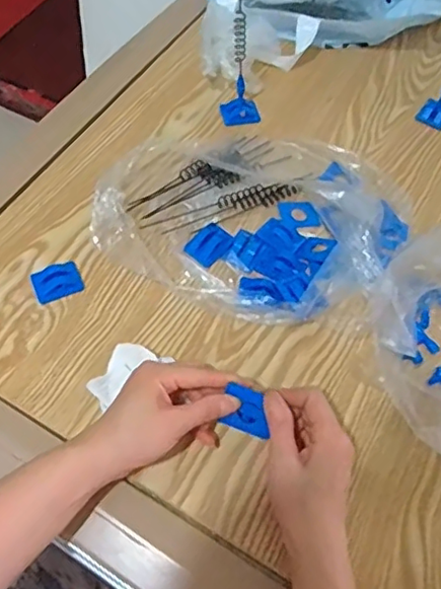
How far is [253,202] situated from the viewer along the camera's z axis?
633mm

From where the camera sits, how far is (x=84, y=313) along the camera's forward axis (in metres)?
0.552

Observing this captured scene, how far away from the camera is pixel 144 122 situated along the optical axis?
0.692 metres

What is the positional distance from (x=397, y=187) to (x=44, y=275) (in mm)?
392

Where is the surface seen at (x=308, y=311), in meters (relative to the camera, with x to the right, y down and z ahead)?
(0.078, 0.015, 0.544)

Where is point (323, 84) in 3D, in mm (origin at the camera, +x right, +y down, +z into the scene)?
(133, -271, 760)

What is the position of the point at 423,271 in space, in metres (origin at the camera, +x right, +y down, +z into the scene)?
(0.168, -0.020, 0.509)

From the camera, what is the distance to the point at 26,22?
2.071m

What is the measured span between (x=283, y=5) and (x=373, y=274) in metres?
0.435

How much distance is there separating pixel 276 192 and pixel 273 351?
0.620ft

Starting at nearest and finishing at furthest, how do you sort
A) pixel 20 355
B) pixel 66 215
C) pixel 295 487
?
pixel 295 487 < pixel 20 355 < pixel 66 215

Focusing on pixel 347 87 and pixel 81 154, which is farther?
pixel 347 87

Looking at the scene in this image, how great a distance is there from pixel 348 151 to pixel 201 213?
197 millimetres

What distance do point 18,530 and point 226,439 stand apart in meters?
0.178

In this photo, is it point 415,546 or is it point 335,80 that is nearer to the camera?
point 415,546

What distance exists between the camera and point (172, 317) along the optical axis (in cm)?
55.8

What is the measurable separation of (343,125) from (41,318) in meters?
0.427

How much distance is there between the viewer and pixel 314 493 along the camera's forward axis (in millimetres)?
437

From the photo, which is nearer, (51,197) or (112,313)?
(112,313)

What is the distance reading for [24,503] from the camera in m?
0.400

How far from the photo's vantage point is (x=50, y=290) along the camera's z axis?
0.554 meters

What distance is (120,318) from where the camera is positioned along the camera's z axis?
0.553 m

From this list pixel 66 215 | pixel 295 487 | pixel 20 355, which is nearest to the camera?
pixel 295 487
